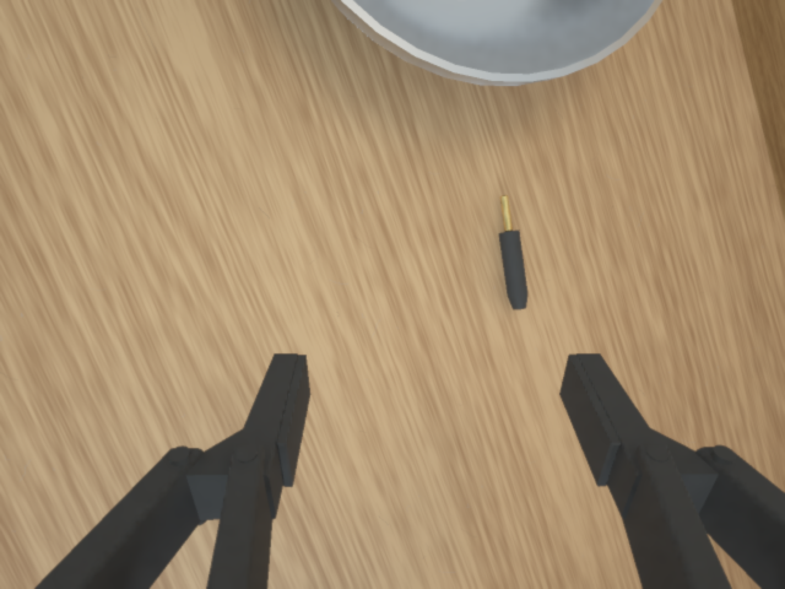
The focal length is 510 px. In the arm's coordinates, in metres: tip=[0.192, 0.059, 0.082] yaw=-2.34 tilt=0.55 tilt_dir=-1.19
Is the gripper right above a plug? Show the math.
Plug: pixel (513, 260)
Where the gripper would land: (371, 334)
Error right in the image ≈ 0.068 m
Error up in the image ≈ 0.036 m
Image right, in the arm's axes = (cos(yaw), sin(yaw)) = (cos(-2.34), sin(-2.34)) = (-0.696, -0.718)
Image up, in the arm's axes = (-sin(yaw), cos(yaw)) = (0.718, -0.696)
Move = error right × image right + error up × image up = 0.068 × (-0.696, -0.718) + 0.036 × (0.718, -0.696) = (-0.021, -0.074) m
Target = tip + move = (0.192, 0.059) + (-0.021, -0.074) = (0.171, -0.015) m
Distance to move = √((-0.021)² + (-0.074)²) = 0.077 m
Lined up (within 0.02 m)? 0.077 ≥ 0.02, so no
